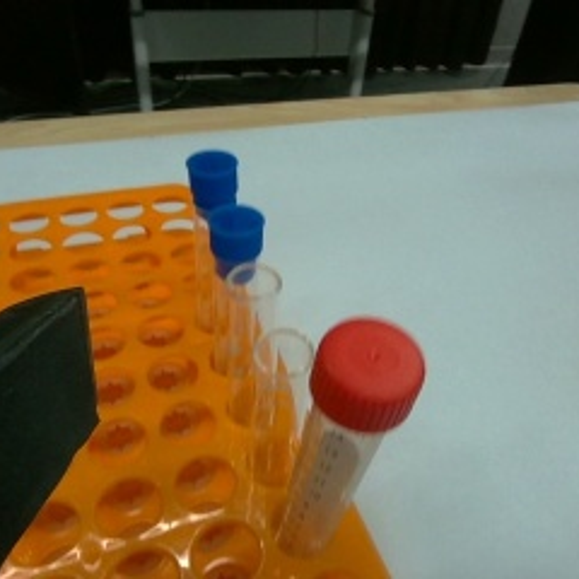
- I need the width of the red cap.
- About 0.8 inches
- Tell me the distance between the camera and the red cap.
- About 3.8 inches
